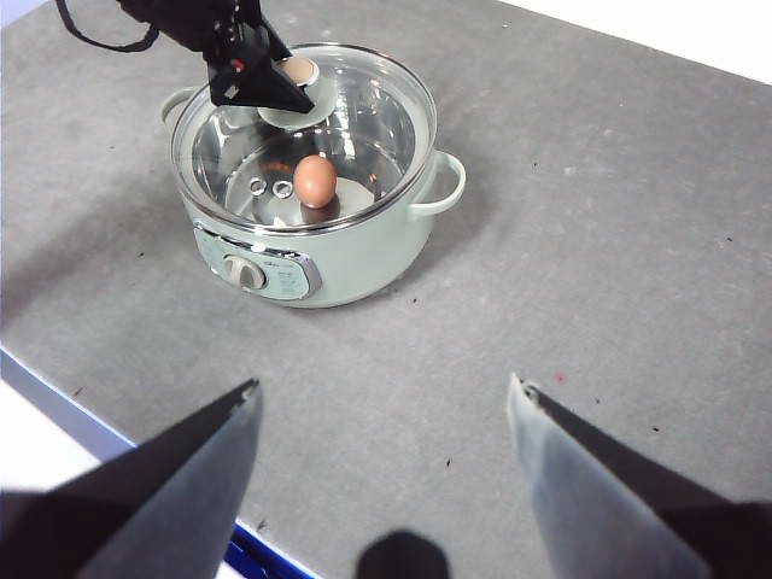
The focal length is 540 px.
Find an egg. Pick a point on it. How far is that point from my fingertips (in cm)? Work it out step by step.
Where the fingertips would meet: at (395, 392), depth ≈ 13.4 cm
Egg: at (316, 181), depth ≈ 51.6 cm
Forward = object depth − fingertip depth = 51.6 − 13.4 = 38.2 cm
Right of the fingertips ≈ -7.5 cm
Down from the fingertips ≈ -12.7 cm
Straight-line distance = √(forward² + right² + down²) = √(38.2² + (-7.5)² + (-12.7)²) = 40.9 cm
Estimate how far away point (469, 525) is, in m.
0.44
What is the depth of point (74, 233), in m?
0.60
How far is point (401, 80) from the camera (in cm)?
51.6
